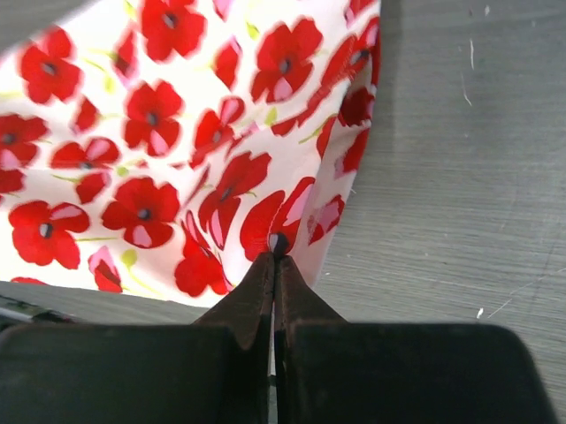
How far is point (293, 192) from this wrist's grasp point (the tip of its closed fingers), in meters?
0.042

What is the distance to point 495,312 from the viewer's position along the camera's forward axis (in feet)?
0.854

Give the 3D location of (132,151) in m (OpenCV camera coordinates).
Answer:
(-0.125, -0.050, 0.316)

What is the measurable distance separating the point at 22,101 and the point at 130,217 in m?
0.162

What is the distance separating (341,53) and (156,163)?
0.547 feet

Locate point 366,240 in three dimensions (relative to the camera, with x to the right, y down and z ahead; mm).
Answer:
(62, 21, 286)

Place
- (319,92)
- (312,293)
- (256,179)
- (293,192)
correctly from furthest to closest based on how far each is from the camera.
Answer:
(319,92) → (256,179) → (293,192) → (312,293)

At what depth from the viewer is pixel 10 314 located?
1.620 ft

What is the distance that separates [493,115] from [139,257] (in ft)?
0.817

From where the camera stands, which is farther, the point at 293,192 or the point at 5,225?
the point at 5,225

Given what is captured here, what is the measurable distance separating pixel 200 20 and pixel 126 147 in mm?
117

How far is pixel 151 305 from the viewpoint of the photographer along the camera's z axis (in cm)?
38.8

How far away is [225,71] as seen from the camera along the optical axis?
0.915ft

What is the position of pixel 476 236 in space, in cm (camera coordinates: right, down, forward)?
(12.9, 1.6, 25.6)

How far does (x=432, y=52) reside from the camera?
0.243m

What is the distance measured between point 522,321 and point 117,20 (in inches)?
14.67

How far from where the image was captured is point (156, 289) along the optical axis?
0.256 metres

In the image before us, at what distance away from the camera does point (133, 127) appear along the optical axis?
31.5cm

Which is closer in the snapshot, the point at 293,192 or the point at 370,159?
the point at 293,192

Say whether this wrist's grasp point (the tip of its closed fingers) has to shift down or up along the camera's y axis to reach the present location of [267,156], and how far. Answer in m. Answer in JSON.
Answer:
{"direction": "up", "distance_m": 0.050}

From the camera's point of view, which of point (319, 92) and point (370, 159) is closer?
point (319, 92)

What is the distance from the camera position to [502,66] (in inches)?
9.07

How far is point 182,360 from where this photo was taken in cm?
3.2

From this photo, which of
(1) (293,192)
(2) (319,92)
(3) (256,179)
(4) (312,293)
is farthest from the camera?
(2) (319,92)

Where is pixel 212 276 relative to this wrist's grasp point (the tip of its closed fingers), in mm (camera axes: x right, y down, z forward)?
(-43, 22, 103)

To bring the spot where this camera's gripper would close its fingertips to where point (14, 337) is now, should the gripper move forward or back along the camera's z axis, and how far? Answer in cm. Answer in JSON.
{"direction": "back", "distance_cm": 11.5}

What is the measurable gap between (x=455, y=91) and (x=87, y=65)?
287mm
